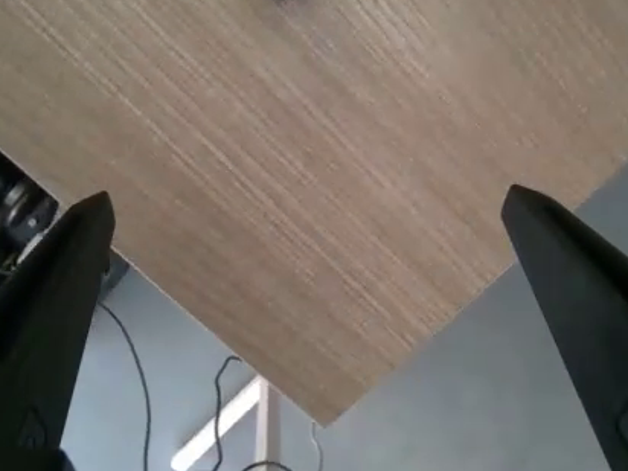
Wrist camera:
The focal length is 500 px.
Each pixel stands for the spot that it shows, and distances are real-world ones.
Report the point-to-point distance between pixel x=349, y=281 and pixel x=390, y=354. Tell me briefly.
approx 2.1 inches

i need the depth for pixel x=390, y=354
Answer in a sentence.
That's 11.3 inches.

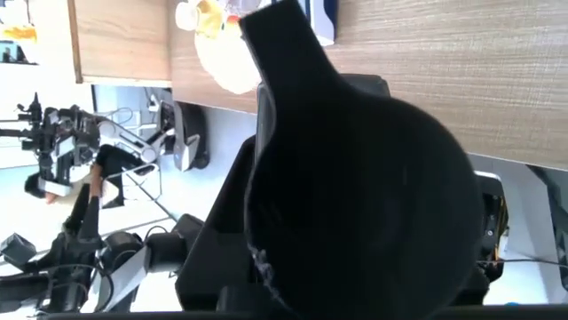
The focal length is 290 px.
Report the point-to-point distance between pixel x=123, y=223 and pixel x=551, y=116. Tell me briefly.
approx 122.3 inches

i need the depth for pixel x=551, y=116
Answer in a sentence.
That's 11.1 inches.

